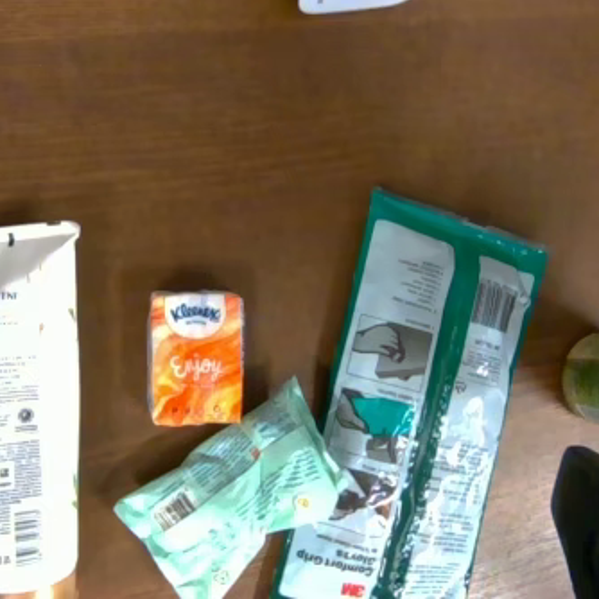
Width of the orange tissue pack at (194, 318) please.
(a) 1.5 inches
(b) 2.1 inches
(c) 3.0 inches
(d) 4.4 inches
(b)

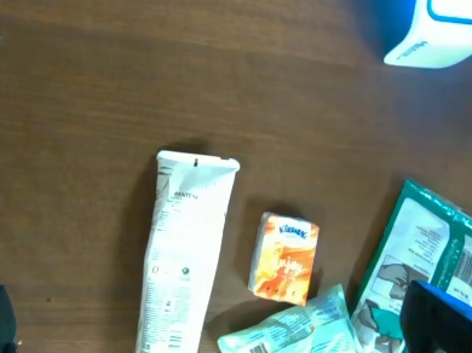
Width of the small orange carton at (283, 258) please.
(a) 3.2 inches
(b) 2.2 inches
(b)

